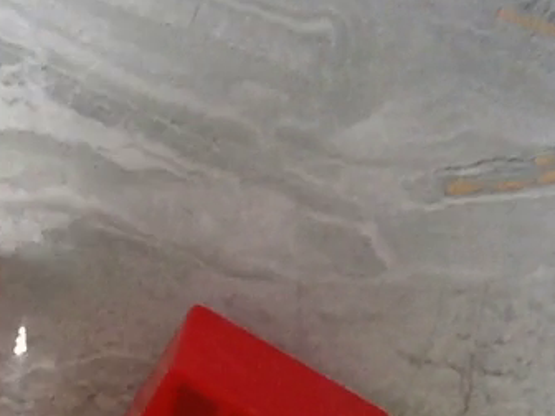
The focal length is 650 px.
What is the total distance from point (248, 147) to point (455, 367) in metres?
0.044

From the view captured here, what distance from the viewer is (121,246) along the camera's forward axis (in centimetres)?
8.8

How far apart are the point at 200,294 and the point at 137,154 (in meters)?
0.022

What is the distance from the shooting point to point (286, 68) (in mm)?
84

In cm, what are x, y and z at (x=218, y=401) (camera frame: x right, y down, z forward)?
(-0.7, 2.2, 7.2)

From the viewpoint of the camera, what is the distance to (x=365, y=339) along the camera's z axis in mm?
93

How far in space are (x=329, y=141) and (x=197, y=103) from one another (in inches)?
0.71

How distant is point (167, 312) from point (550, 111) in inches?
2.27

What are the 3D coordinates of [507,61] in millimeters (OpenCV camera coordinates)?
(29, -18, 85)

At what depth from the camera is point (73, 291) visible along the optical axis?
90mm

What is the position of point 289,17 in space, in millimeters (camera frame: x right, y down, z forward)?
(1, -24, 83)

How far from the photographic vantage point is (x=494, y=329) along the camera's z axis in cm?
9.4

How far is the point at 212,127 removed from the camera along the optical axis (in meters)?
0.085

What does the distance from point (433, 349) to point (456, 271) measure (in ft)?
0.039

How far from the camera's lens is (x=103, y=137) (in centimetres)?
8.5

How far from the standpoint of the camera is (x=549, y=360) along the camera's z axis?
9.5 centimetres

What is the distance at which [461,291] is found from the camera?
92mm

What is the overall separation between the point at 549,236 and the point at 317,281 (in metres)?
0.032
